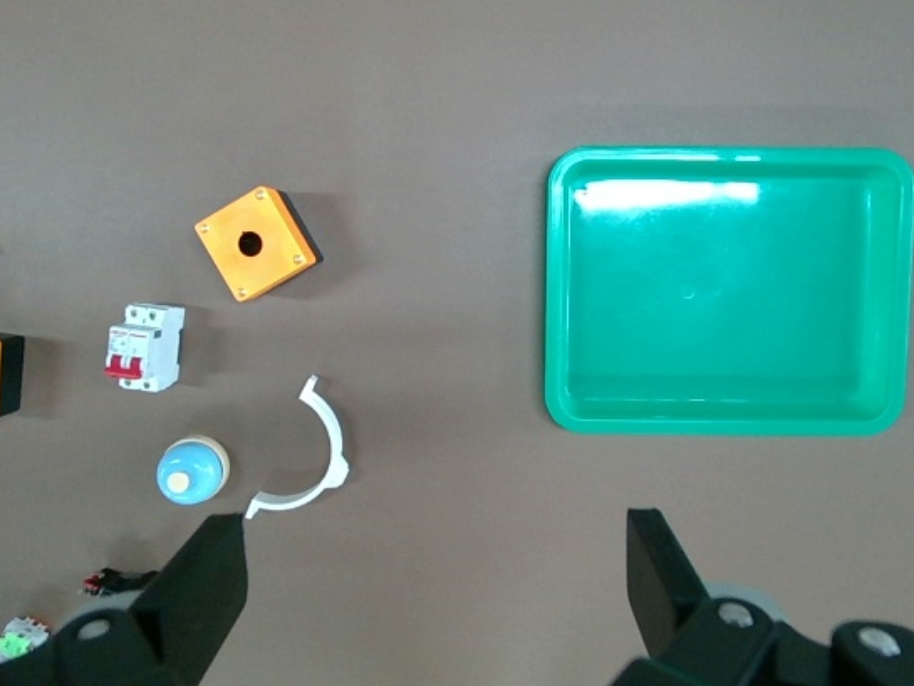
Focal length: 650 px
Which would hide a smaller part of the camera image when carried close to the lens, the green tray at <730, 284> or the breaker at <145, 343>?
the breaker
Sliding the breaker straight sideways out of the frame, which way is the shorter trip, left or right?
left
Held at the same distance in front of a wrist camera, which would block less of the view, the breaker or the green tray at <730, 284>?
the breaker
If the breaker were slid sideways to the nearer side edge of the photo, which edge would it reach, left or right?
left
